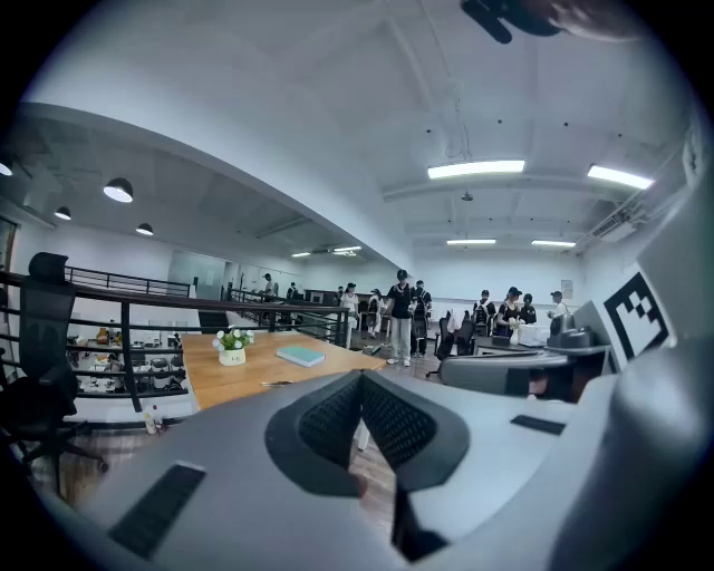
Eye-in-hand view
[request] From where this photo was taken, how far away is the desk at column 218, row 379?
a: 0.26 metres
b: 0.49 metres
c: 0.93 metres
[reply] b
[request] is the surface at column 351, row 185 nearer to camera compared to the surface at column 307, row 195
a: Yes
b: No
[reply] b
[request] In this picture, how far from the camera is the surface at column 457, row 149?
a: 1.74 metres
b: 0.26 metres
c: 0.92 metres
d: 0.49 metres
[reply] a
[request] Which one is closer to the lens, the surface at column 399, row 321 or the surface at column 330, row 299, in this image?
a: the surface at column 330, row 299
b: the surface at column 399, row 321
[reply] b
[request] Between the surface at column 457, row 149 and the desk at column 218, row 379, what's the distance?
a: 3.22 metres
b: 4.84 metres
c: 7.27 metres
d: 10.93 metres
[reply] a
